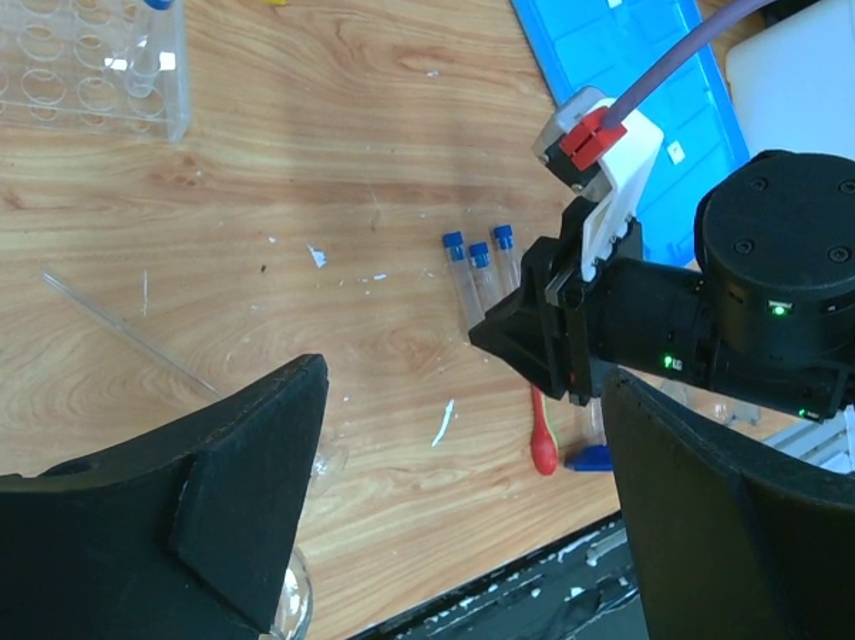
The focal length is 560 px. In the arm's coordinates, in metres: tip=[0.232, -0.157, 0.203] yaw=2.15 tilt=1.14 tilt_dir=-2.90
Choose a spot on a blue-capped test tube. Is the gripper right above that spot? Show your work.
Blue-capped test tube: pixel (453, 242)
Where the gripper would land: (259, 377)
Offset right in the picture ≈ 0.120 m
Offset up in the picture ≈ 0.097 m
Picture right, in the arm's axes = (cos(yaw), sin(yaw)) = (cos(2.15), sin(2.15)) = (-0.547, 0.837)
Picture up, in the arm's axes = (-sin(yaw), cos(yaw)) = (-0.837, -0.547)
Move = offset right · picture right + offset up · picture up = 0.120 · (-0.547, 0.837) + 0.097 · (-0.837, -0.547) = (-0.147, 0.047) m
New position = tip + move = (0.232, -0.157) + (-0.147, 0.047) = (0.085, -0.110) m
Length of the move = √((-0.147)² + 0.047²) = 0.154 m
Lined up (within 0.02 m)? 0.154 ≥ 0.02, so no
